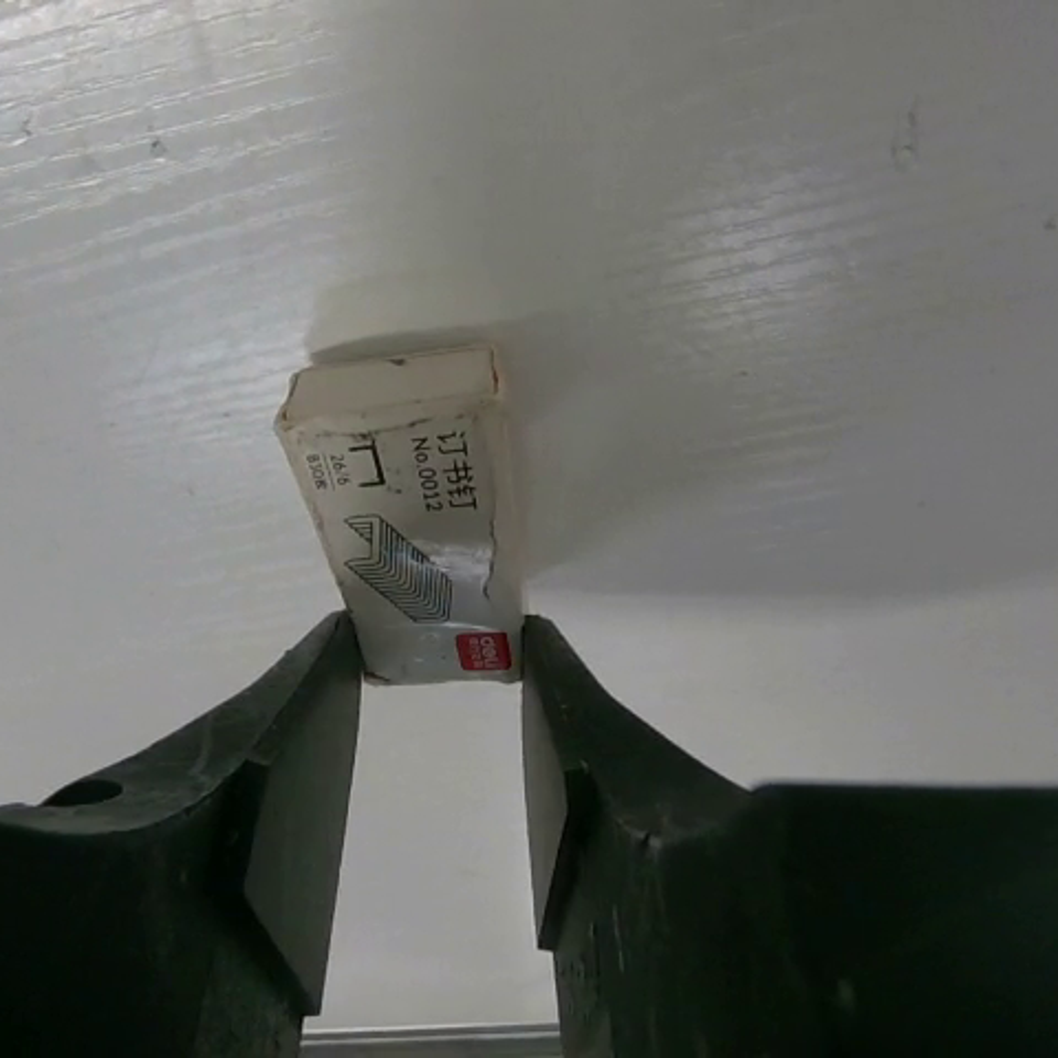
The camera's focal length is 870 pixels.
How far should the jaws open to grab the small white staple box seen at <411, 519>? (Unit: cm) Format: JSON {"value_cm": 2.9}
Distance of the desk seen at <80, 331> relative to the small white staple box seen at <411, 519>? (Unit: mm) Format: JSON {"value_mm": 58}
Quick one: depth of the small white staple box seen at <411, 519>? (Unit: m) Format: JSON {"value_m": 0.121}
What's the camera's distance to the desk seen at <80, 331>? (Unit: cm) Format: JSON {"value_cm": 12.9}
